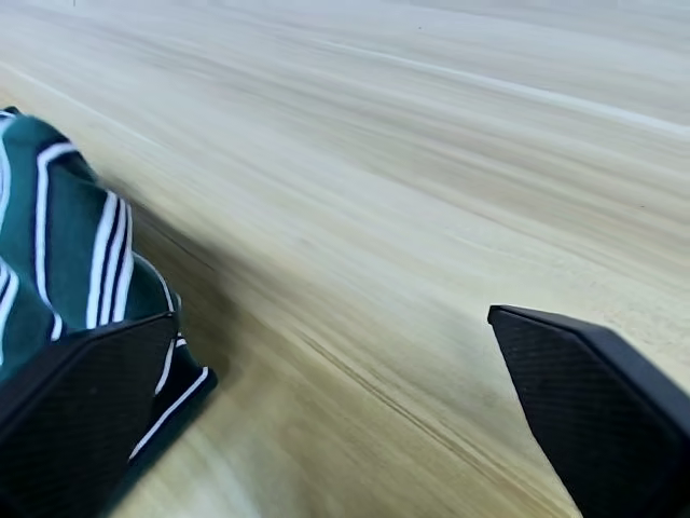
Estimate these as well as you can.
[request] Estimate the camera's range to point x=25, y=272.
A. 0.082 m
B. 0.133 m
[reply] B. 0.133 m
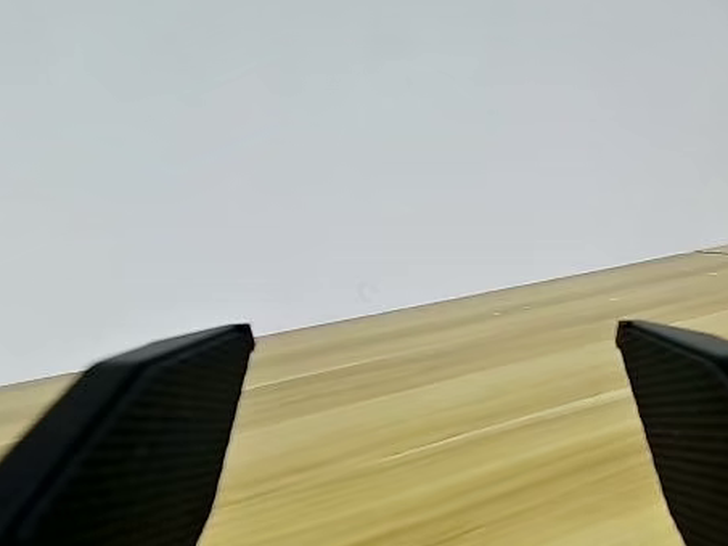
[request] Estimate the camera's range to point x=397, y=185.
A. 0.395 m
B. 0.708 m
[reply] B. 0.708 m
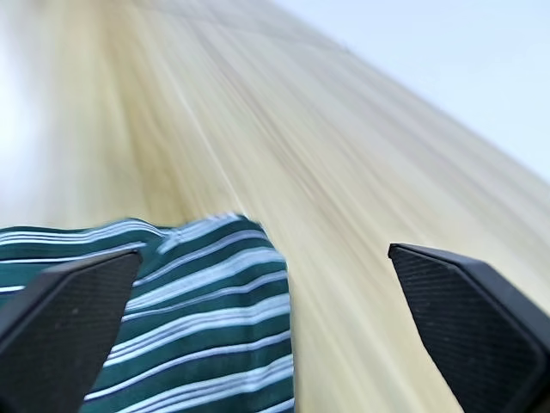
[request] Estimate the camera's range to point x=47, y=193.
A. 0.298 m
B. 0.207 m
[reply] B. 0.207 m
